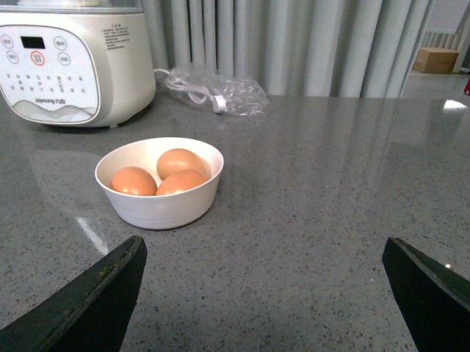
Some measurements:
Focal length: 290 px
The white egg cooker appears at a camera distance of 0.39 metres.
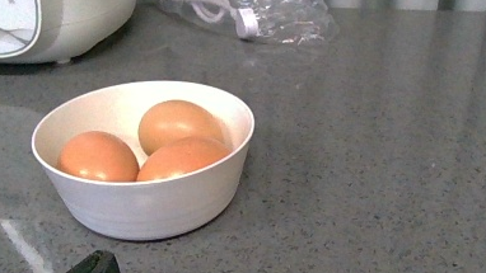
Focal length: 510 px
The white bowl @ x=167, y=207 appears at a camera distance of 0.24 metres.
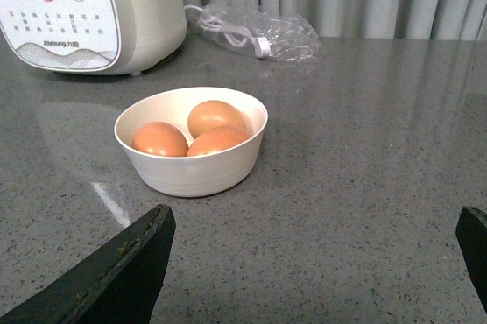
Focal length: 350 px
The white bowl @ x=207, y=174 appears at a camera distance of 0.24 metres.
